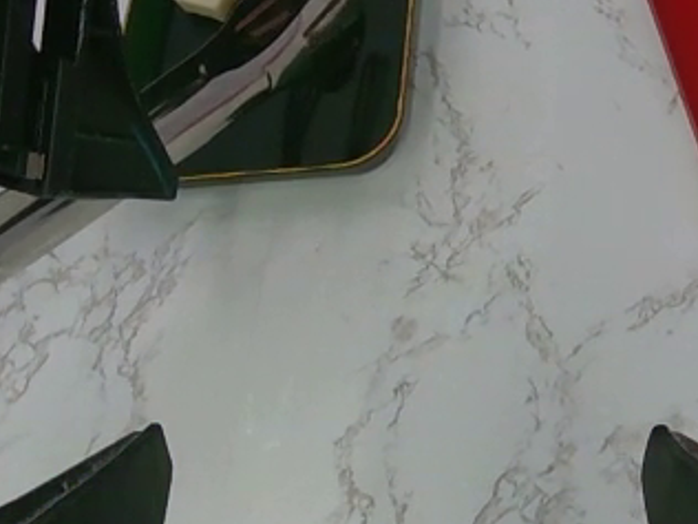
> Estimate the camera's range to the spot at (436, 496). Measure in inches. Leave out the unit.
14.9
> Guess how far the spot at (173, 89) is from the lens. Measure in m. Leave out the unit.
0.456
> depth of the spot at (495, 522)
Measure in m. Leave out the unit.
0.365
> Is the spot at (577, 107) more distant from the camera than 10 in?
yes
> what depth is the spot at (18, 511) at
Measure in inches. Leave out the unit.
4.3
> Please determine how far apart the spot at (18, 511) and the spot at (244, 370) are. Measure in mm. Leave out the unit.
332
